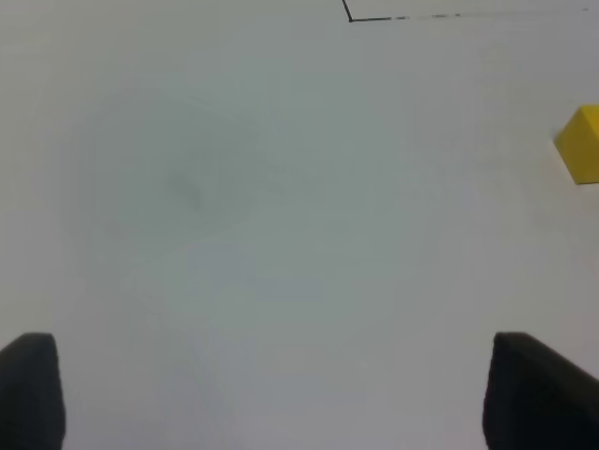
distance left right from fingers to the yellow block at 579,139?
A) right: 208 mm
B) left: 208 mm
A) right: 208 mm
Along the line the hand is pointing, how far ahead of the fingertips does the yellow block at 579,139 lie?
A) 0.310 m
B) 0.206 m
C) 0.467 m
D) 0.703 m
A) 0.310 m
